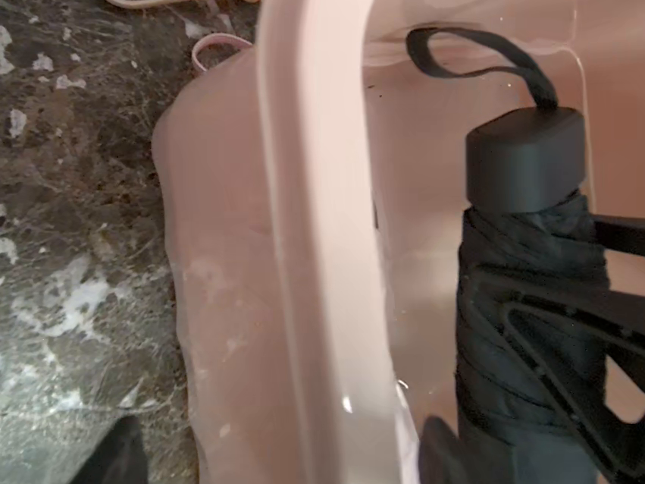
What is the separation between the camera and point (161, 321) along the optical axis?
212mm

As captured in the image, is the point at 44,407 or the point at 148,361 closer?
the point at 44,407

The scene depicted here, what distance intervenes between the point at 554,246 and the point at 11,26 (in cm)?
19.3

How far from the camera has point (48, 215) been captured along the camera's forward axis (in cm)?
18.1

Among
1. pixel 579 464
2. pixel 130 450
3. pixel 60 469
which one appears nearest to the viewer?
pixel 130 450

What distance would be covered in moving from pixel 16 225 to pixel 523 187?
0.170m

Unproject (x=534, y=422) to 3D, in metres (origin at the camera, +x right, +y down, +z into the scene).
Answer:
(0.063, 0.049, 0.171)

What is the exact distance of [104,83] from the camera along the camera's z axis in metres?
0.185

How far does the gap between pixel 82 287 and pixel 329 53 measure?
0.158 meters

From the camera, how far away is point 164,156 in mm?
183

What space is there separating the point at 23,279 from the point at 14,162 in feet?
0.130

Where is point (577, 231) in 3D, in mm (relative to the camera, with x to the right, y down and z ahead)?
(76, -4, 162)

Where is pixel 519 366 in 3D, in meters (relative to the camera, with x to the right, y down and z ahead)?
(0.058, 0.034, 0.168)

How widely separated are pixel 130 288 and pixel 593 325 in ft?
0.521

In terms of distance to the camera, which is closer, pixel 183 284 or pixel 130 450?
pixel 130 450

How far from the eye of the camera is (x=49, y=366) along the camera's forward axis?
189mm

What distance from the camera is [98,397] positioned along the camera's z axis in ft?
0.660

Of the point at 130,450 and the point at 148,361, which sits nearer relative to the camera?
the point at 130,450

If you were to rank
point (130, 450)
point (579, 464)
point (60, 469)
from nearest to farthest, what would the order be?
point (130, 450) < point (579, 464) < point (60, 469)

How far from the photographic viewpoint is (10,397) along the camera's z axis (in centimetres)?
18.3

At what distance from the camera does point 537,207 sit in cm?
15.6

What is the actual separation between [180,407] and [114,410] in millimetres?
27

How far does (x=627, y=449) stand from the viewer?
0.148m
